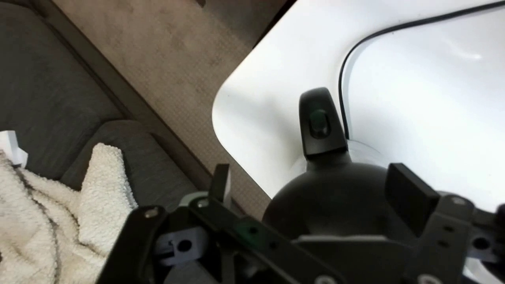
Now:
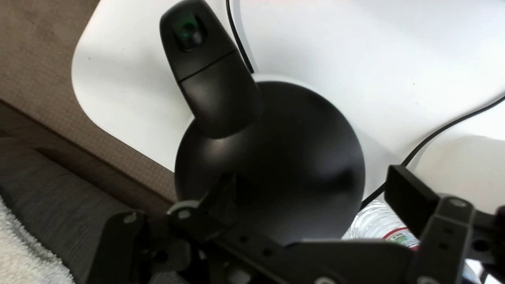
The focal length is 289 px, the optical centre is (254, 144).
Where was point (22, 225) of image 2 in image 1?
[131, 192]
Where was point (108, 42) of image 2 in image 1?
[244, 87]
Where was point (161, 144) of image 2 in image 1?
[262, 169]
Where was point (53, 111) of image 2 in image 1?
[166, 105]
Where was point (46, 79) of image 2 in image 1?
[168, 78]
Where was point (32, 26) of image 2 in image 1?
[169, 36]
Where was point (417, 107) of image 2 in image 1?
[489, 195]
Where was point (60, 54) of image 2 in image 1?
[183, 61]
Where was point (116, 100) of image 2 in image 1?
[238, 129]
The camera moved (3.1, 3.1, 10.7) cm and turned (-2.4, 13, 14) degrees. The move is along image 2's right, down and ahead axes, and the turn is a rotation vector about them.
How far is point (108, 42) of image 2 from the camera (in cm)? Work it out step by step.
Same point in image 1: (244, 87)
Lens distortion: small
Corrected for the turn = (244, 87) rotated by (2.4, -13, -14) degrees = (161, 84)
Parallax in x = 161 − 108 = 53 px
Pixels from centre = 161 − 254 = -93 px
Depth = (focal length × move right − pixels from centre × move ahead) ÷ parallax = (289 × 3.1 − (-93) × 10.7) ÷ 53 = (895.9 − (-995.1)) ÷ 53 = 1891 ÷ 53 = 35.7 cm
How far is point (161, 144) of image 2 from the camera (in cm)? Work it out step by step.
Same point in image 1: (262, 169)
Lens distortion: small
Corrected for the turn = (262, 169) rotated by (2.4, -13, -14) degrees = (201, 163)
Parallax in x = 201 − 161 = 40 px
Pixels from centre = 201 − 254 = -53 px
Depth = (focal length × move right − pixels from centre × move ahead) ÷ parallax = (289 × 3.1 − (-53) × 10.7) ÷ 40 = (895.9 − (-567.1)) ÷ 40 = 1463 ÷ 40 = 36.6 cm
